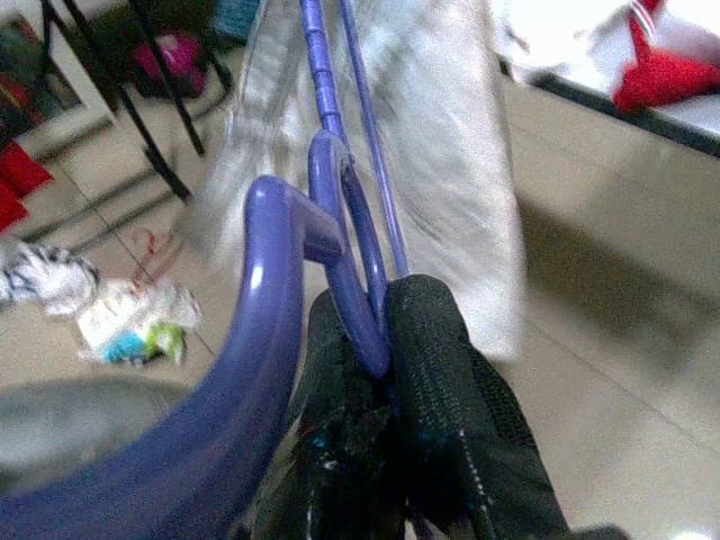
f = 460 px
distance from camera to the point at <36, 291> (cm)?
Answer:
I'd say 113 centimeters.
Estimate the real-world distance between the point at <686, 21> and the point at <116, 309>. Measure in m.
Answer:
Best guess: 1.16 meters.
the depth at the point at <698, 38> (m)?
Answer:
It's about 0.33 meters away.
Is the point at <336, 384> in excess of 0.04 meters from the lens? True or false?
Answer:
True.
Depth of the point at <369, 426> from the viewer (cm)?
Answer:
About 6 centimeters from the camera.
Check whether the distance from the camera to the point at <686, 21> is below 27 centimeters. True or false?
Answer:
False.
